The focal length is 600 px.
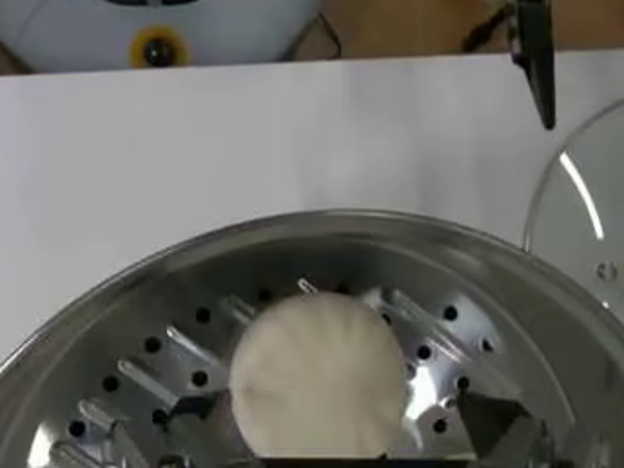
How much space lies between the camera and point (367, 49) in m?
1.21

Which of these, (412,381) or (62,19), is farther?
(62,19)

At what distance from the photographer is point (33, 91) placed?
0.39m

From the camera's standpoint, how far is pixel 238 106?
1.366ft

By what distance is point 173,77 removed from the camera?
408 mm

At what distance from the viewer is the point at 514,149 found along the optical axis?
462 mm

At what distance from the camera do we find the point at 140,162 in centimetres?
40.0

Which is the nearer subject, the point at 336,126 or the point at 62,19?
the point at 336,126

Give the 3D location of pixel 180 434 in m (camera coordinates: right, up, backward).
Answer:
(-0.037, -0.056, -0.163)

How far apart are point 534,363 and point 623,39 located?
1.27 meters

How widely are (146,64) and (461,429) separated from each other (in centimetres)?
77.8

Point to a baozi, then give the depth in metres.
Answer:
[316,374], 0.229 metres

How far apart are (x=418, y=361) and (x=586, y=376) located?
0.240 feet

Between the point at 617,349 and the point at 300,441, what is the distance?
12.3cm

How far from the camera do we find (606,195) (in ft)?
1.56

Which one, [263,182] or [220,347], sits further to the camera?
[263,182]

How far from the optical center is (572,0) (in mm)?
1284

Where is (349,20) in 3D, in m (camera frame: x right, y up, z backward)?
(0.074, 0.423, -1.201)
